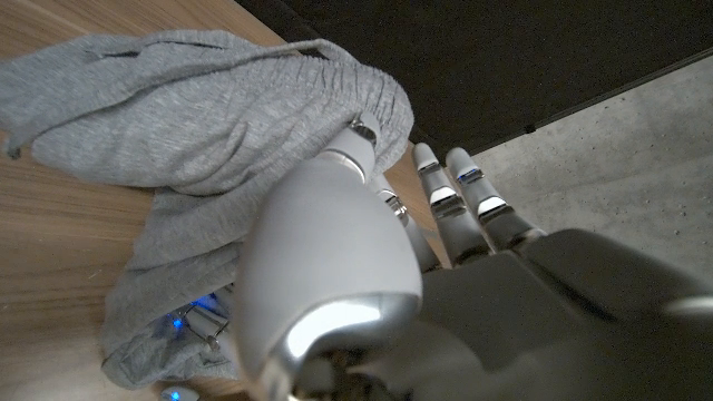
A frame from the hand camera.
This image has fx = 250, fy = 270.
[INFO] depth reading for point <94, 312> (inches): 7.4
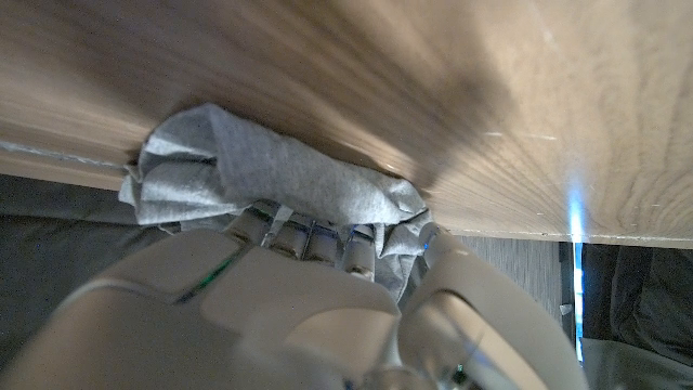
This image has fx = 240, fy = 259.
[INFO] depth reading for point <562, 291> (inches): 59.8
